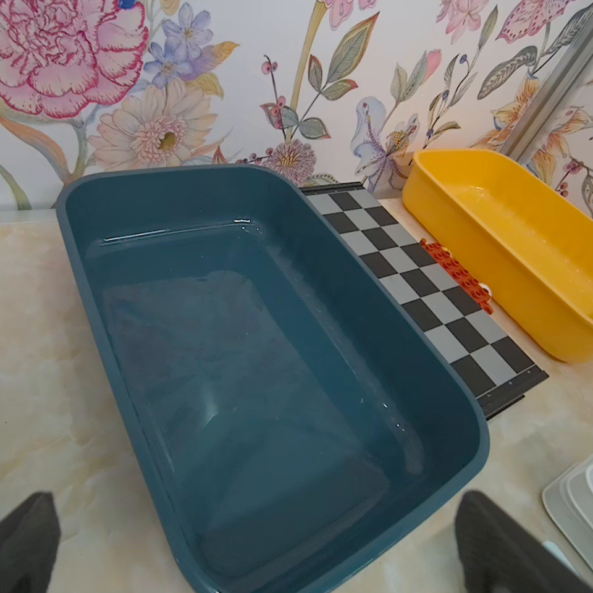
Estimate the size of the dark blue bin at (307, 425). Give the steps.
True size: about 35.0 cm
Edge pixels: (97, 175), (379, 554)
Size in the image = sqrt((379 - 97)^2 + (554 - 175)^2) = 472 px
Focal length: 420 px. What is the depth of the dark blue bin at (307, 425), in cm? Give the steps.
Distance from the camera = focal length * true size / size in the image = 420 * 35.0 / 472 = 31.1 cm
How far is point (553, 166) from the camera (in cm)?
72.7
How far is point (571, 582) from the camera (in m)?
0.07
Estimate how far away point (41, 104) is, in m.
0.39
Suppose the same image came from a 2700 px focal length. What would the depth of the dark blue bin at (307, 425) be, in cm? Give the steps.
Distance from the camera = focal length * true size / size in the image = 2700 * 35.0 / 472 = 200.2 cm
